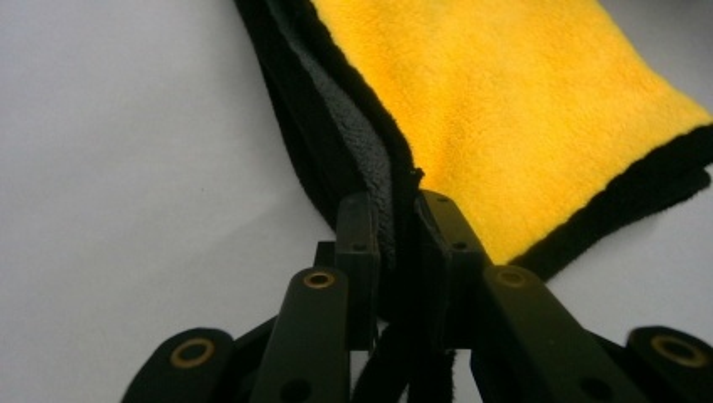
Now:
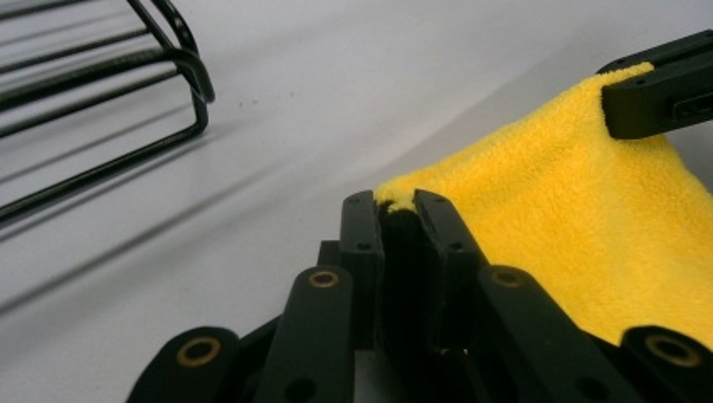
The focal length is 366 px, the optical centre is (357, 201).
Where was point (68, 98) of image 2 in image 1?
out of view
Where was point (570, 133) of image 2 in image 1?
out of view
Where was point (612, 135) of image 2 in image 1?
out of view
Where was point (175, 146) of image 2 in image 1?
out of view
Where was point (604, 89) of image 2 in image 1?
out of view
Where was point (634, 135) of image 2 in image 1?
out of view
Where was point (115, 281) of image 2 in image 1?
out of view
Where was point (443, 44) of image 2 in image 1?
out of view
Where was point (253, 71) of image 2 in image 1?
out of view
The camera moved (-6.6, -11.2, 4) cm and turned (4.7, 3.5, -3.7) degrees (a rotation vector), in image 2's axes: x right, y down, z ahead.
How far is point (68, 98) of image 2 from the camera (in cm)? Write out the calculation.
Match in image 1: out of view, so can't triangulate
Depth ≈ 12.9 cm
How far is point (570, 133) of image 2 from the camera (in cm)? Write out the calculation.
Match in image 1: out of view, so can't triangulate
Depth ≈ 11.9 cm
